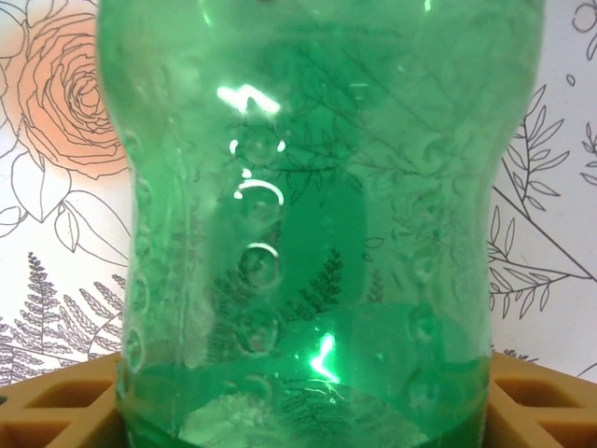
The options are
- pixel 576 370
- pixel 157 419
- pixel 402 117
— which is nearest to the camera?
pixel 157 419

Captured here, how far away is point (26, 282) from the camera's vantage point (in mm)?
99

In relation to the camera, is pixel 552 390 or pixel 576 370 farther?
pixel 576 370

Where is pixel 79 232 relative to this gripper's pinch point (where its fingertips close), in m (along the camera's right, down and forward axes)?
(-0.059, -0.032, 0.003)

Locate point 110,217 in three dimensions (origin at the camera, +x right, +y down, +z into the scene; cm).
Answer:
(-4.9, -0.2, 9.6)

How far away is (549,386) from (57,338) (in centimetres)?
11.9

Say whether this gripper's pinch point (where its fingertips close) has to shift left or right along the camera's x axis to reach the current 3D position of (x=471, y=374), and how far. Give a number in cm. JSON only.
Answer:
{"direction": "right", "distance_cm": 3.2}

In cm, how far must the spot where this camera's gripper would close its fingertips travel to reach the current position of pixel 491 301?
5.3

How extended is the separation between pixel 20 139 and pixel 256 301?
7.9 cm

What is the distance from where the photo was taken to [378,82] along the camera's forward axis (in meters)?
0.078

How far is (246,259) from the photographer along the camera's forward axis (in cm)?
6.4

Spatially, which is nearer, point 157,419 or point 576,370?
point 157,419

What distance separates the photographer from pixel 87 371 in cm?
7.4

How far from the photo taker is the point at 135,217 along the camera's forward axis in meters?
0.095

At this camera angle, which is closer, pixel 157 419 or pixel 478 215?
pixel 157 419

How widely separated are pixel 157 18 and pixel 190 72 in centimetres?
1.5

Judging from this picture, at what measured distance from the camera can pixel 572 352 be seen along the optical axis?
0.102 meters

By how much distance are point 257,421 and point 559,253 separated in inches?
3.50

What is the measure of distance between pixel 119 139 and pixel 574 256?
12.1 centimetres

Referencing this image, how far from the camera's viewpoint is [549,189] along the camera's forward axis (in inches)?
3.67

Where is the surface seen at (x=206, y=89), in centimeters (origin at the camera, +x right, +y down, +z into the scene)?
(-1.9, -2.8, 7.6)

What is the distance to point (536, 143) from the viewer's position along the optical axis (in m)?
0.091

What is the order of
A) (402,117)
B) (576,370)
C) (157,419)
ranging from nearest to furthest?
(157,419), (402,117), (576,370)

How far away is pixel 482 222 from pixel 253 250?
0.206 ft

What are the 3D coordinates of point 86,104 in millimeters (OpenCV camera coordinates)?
(-53, -29, 90)

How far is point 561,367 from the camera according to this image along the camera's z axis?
0.103 meters
